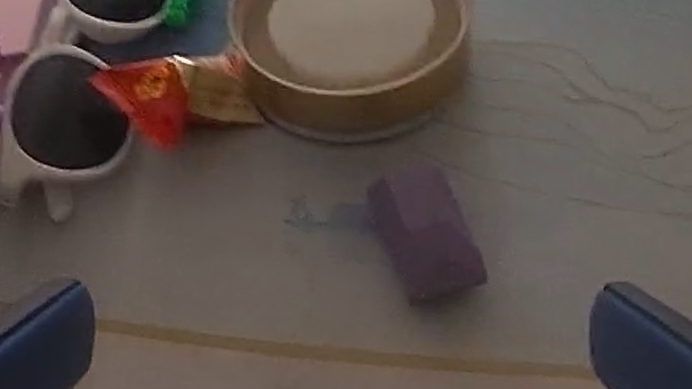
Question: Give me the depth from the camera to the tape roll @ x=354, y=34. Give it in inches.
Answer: Approximately 10.5 in.

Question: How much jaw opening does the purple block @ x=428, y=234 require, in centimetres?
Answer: Approximately 2.4 cm.

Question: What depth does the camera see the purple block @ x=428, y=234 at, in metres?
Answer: Approximately 0.221 m.

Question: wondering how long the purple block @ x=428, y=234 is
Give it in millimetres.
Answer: Approximately 40 mm.

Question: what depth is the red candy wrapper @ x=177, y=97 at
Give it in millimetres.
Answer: Approximately 252 mm.

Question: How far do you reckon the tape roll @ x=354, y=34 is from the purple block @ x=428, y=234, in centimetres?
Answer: Approximately 7.3 cm.

